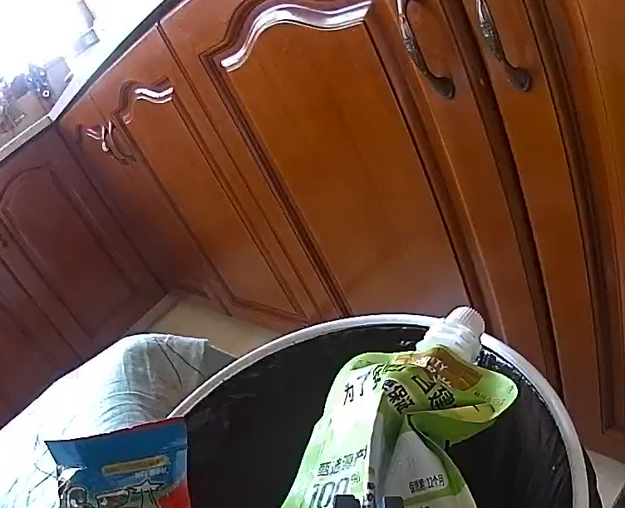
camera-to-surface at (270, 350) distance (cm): 24.6
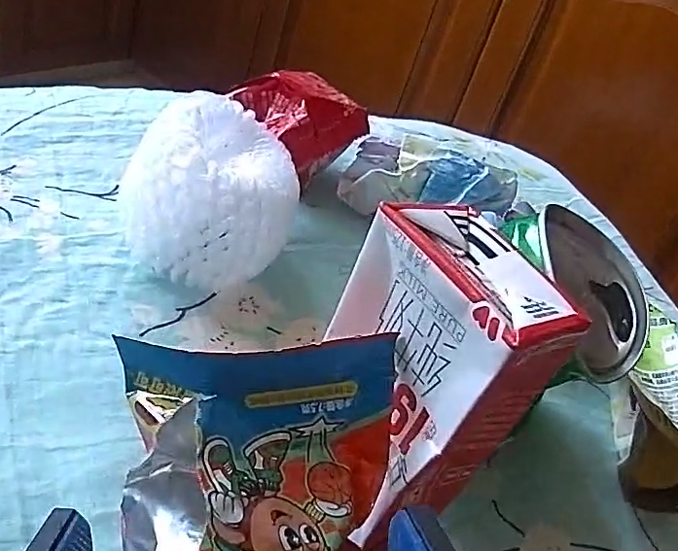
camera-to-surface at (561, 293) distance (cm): 12.9
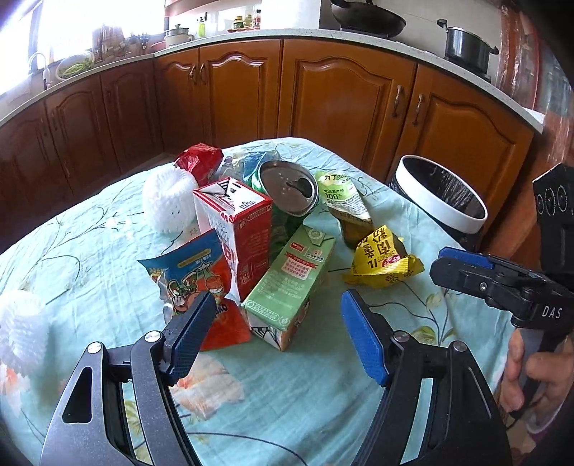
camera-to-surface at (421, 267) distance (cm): 15.7
